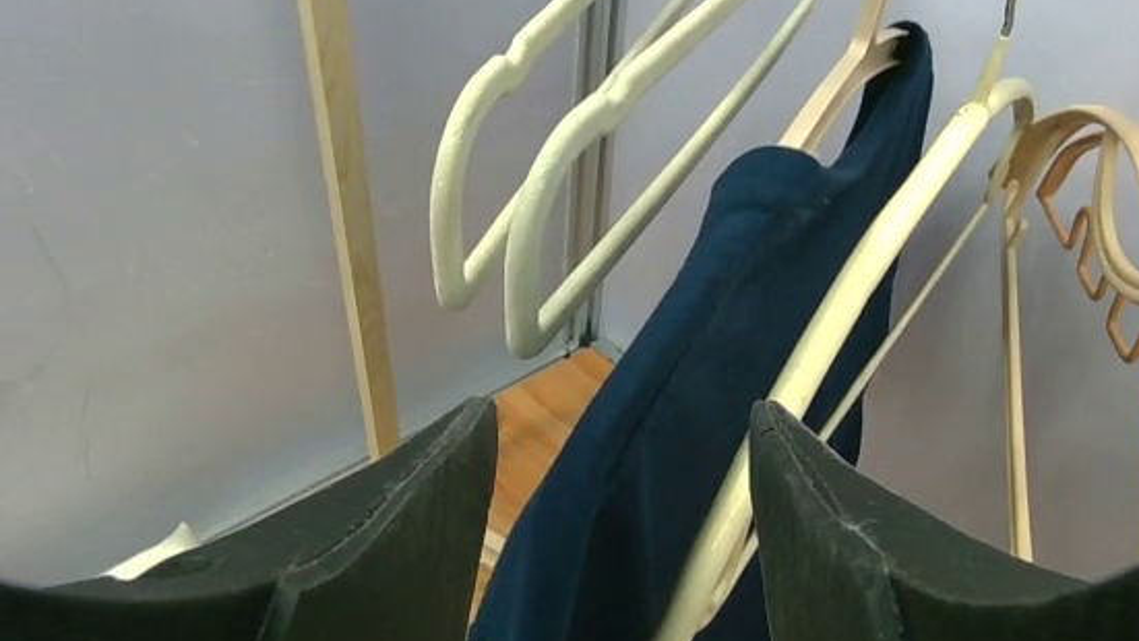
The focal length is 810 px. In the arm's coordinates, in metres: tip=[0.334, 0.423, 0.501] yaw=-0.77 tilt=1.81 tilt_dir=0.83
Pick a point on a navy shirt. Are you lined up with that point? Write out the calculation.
Navy shirt: pixel (590, 565)
Going straight down, the gripper lands at: (598, 614)
Error right in the image ≈ -0.003 m
Error up in the image ≈ 0.003 m
Image right, in the arm's axes = (cos(yaw), sin(yaw)) = (cos(-0.77), sin(-0.77)) = (0.718, -0.696)
Image up, in the arm's axes = (-sin(yaw), cos(yaw)) = (0.696, 0.718)
Move = error right * image right + error up * image up = -0.003 * (0.718, -0.696) + 0.003 * (0.696, 0.718) = (0.000, 0.004) m
New position = tip + move = (0.334, 0.423) + (0.000, 0.004) = (0.334, 0.427) m
Length of the move = sqrt(0.000^2 + 0.004^2) = 0.004 m
Lined up (within 0.02 m)? 0.004 < 0.02, so yes
